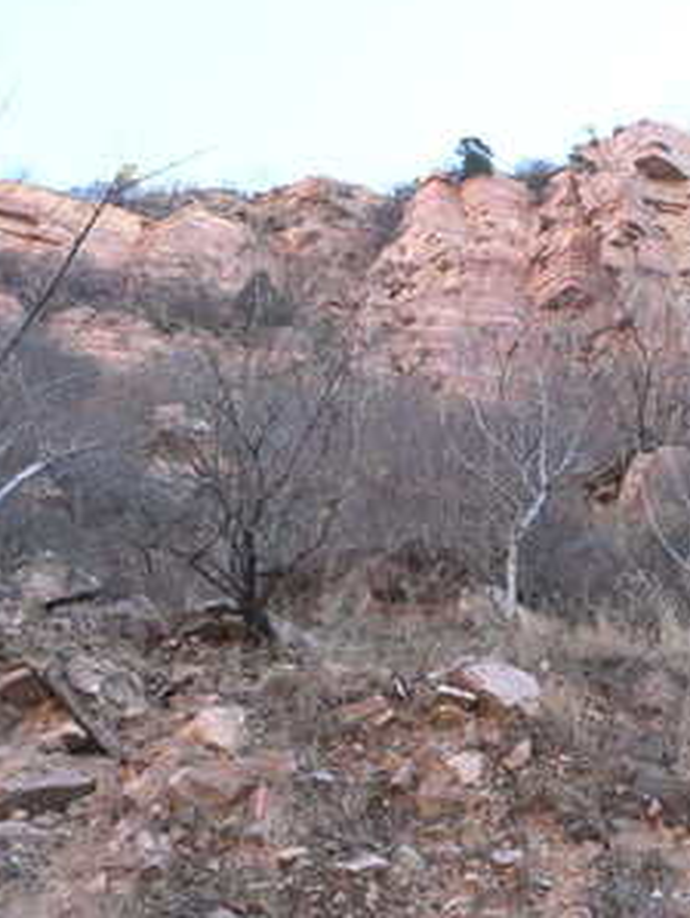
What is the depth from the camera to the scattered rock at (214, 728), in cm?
453.1
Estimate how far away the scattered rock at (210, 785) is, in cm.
413.7
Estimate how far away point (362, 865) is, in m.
3.848
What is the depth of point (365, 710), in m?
4.740
